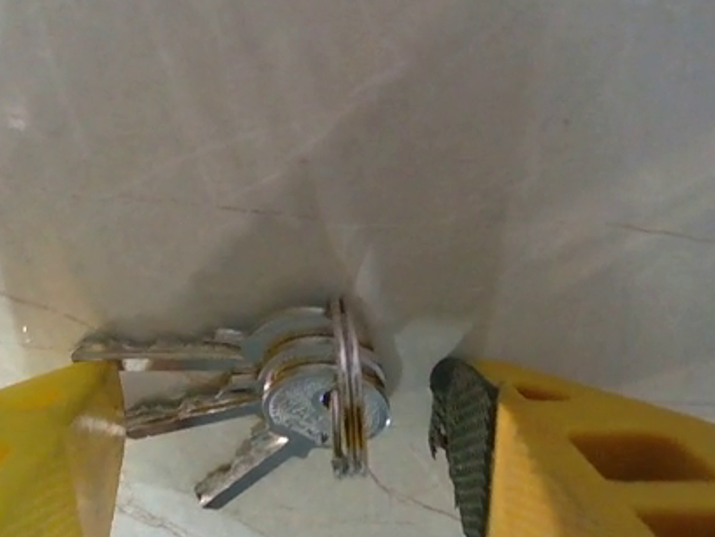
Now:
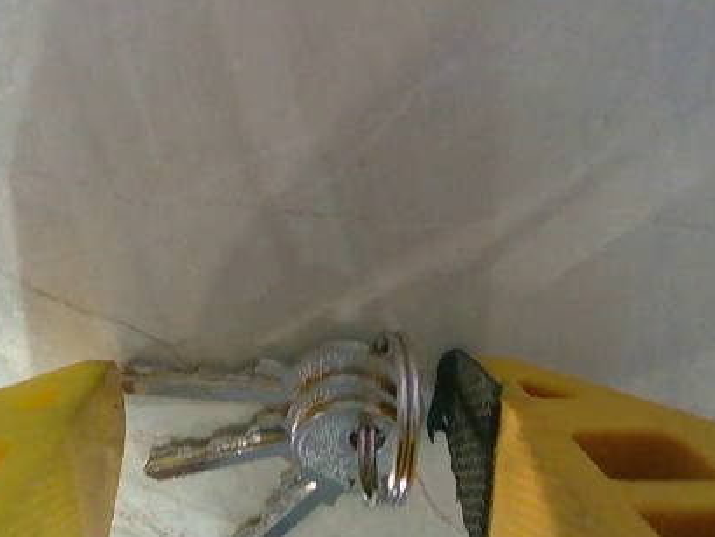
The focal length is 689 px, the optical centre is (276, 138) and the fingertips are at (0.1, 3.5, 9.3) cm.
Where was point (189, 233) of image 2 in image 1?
[126, 226]
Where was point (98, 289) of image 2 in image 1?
[34, 278]
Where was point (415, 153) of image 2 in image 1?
[362, 152]
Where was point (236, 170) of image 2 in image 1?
[171, 166]
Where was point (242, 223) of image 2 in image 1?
[179, 218]
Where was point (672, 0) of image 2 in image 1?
out of view
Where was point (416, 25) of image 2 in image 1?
[365, 19]
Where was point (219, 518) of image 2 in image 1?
[189, 466]
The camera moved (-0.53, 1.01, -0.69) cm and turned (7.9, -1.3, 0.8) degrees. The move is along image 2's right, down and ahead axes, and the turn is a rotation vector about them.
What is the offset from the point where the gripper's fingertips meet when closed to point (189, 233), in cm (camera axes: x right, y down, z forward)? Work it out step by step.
In image 1: (126, 226)
Lens distortion: small
With the camera's turn undone = (126, 226) rotated by (-7.9, 1.3, -0.8) degrees = (140, 326)
Shift in y = 326 - 233 = 93 px
Pixels from centre = 326 - 138 = 188 px
Depth = (focal length · move down - pixels from centre · move ahead) / shift = (689 · 1.01 - 188 · (-0.69)) / 93 = (695.89 - (-129.72)) / 93 = 825.61 / 93 = 8.9 cm
Right of the camera = (x - centre x) · depth / focal length = (189 - 276) · 8.9 / 689 = -1.1 cm
Down from the camera = (y - centre y) · depth / focal length = (233 - 138) · 8.9 / 689 = 1.2 cm
From the fingertips = (right, down, depth) - fingertips = (-1.1, 1.2, 8.9) - (0.1, 3.5, 9.3) = (-1.2, -2.3, -0.4) cm
Between the fingers? no
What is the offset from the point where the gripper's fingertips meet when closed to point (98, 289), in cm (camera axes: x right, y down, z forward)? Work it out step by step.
In image 1: (34, 278)
Lens distortion: small
With the camera's turn undone = (34, 278) rotated by (-7.9, 1.3, -0.8) degrees = (45, 382)
Shift in y = 382 - 289 = 93 px
Pixels from centre = 382 - 138 = 244 px
Depth = (focal length · move down - pixels from centre · move ahead) / shift = (689 · 1.01 - 244 · (-0.69)) / 93 = (695.89 - (-168.36)) / 93 = 864.25 / 93 = 9.3 cm
Right of the camera = (x - centre x) · depth / focal length = (98 - 276) · 9.3 / 689 = -2.4 cm
Down from the camera = (y - centre y) · depth / focal length = (289 - 138) · 9.3 / 689 = 2.0 cm
From the fingertips = (right, down, depth) - fingertips = (-2.4, 2.0, 9.3) - (0.1, 3.5, 9.3) = (-2.5, -1.5, 0.0) cm
Between the fingers? maybe
